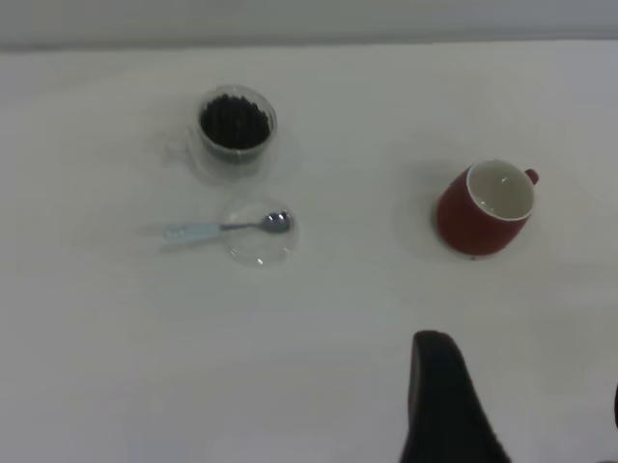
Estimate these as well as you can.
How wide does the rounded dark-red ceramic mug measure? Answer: ~9.3 centimetres
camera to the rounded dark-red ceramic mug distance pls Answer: ~62.5 centimetres
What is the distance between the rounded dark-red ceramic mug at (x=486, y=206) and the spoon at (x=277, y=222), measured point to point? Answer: ~22.4 centimetres
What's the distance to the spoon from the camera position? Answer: ~65.3 centimetres
